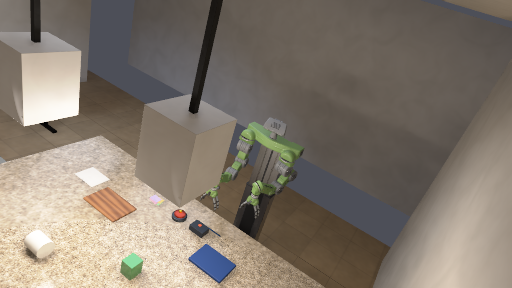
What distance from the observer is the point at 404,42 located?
4.89 metres

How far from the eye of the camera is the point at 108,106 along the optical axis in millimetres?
5864

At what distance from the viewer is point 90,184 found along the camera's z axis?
2.69m

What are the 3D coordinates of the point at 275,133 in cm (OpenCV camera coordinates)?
(15.7, -8.5, 273.4)

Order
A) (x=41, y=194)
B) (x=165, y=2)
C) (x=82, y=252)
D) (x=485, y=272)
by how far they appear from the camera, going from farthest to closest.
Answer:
(x=165, y=2) > (x=41, y=194) > (x=82, y=252) > (x=485, y=272)

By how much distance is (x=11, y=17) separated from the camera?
4.92m

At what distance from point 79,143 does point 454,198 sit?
3.13 metres

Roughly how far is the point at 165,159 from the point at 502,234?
1.34m

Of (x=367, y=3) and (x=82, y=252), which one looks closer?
(x=82, y=252)

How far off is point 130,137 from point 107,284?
11.454ft

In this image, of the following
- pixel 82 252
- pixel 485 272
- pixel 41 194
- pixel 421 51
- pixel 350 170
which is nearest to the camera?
pixel 485 272

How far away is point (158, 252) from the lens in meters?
2.32

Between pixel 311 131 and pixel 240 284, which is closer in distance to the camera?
pixel 240 284

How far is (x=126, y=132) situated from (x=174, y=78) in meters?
2.36

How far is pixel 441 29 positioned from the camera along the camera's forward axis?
4618 mm

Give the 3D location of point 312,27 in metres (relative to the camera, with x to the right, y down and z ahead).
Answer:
(0.916, -1.889, 5.501)

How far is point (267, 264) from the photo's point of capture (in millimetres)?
2503

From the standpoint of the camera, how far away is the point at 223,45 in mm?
6451

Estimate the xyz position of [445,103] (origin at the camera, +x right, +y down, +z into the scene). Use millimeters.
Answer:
(2698, -577, 4831)

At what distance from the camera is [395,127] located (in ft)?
17.27

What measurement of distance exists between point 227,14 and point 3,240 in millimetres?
5208

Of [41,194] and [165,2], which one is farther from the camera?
[165,2]

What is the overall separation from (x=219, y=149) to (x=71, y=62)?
0.88 meters
